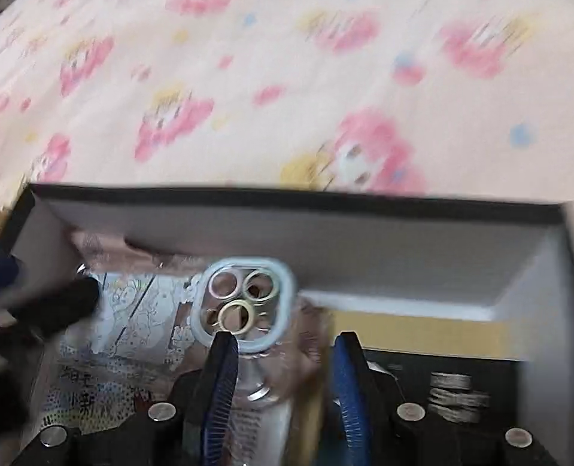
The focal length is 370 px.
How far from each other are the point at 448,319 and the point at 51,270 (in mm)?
251

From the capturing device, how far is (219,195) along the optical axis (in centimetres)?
16.2

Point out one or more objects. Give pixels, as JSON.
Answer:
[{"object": "clear phone case", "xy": [245, 310]}]

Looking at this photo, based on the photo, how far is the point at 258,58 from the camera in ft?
1.13

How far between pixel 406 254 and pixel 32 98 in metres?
0.48

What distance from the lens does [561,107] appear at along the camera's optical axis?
0.21m

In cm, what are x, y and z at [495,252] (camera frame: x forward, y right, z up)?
(15.2, 9.6, -0.8)

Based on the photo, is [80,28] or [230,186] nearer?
[230,186]

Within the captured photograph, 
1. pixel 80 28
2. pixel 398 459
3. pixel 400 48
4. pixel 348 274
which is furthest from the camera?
pixel 80 28

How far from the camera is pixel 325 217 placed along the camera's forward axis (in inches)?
6.07

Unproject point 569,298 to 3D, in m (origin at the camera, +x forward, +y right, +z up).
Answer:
(0.116, 0.114, -0.026)

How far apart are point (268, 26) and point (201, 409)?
0.40 meters

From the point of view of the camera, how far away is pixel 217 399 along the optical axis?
8.9 cm

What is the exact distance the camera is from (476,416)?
14.2cm

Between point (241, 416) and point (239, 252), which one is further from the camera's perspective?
point (239, 252)

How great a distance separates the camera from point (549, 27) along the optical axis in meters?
0.22

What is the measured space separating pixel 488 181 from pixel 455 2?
233 mm

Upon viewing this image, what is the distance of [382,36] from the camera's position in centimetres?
31.8
